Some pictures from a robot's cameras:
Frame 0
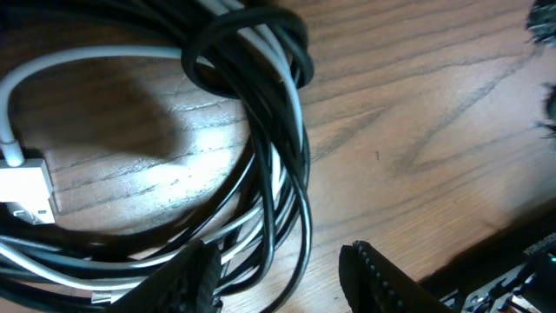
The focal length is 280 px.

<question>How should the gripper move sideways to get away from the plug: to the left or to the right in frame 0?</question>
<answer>right</answer>
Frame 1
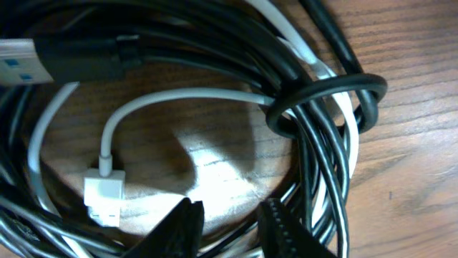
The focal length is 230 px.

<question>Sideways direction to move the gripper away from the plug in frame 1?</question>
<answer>right</answer>
